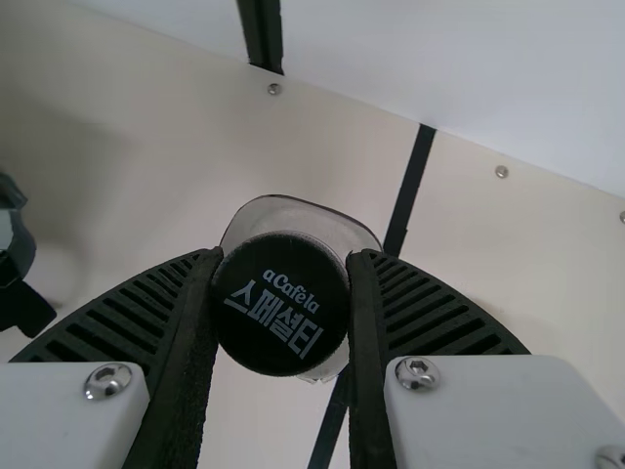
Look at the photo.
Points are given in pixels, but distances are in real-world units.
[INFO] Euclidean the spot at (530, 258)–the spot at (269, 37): 34.0 centimeters
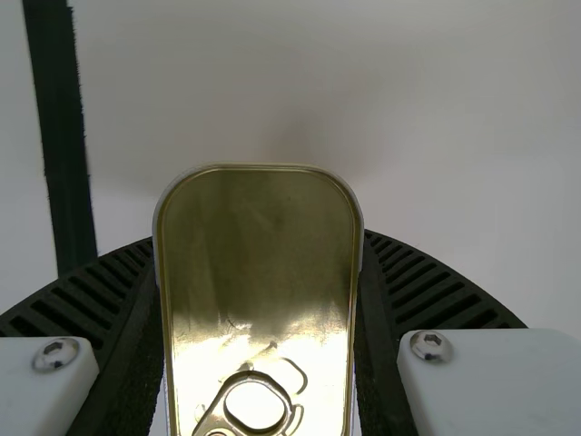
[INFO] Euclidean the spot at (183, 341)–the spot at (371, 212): 11.1 centimeters
